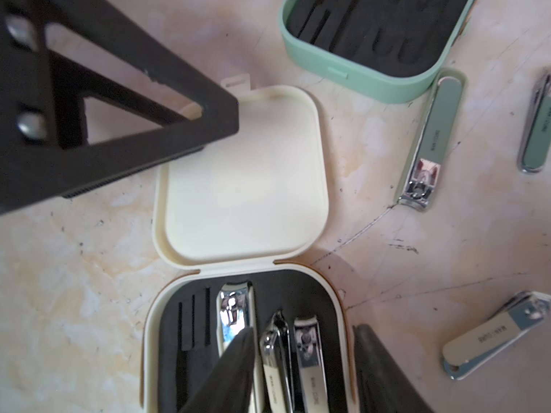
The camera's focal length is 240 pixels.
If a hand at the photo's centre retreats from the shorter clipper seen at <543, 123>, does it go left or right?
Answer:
Left
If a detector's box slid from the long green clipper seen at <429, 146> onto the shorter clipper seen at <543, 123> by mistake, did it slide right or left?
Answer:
Right
